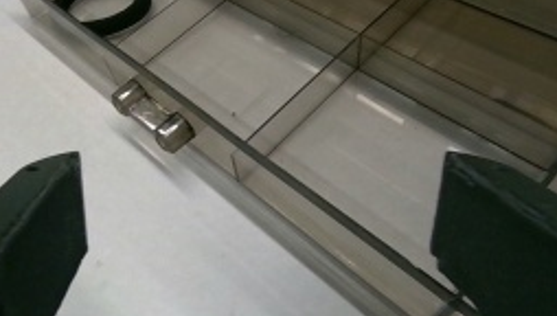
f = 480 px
Q: The open drawer near (268,91) — depth?
A: 27.4 cm B: 12.7 cm C: 18.7 cm
A: C
Q: The surface at (428,88) — depth?
A: 5.6 cm B: 3.1 cm C: 18.3 cm D: 10.1 cm
A: C
Q: The surface at (362,308) — depth?
A: 14.0 cm B: 50.2 cm C: 7.4 cm D: 26.5 cm
A: A
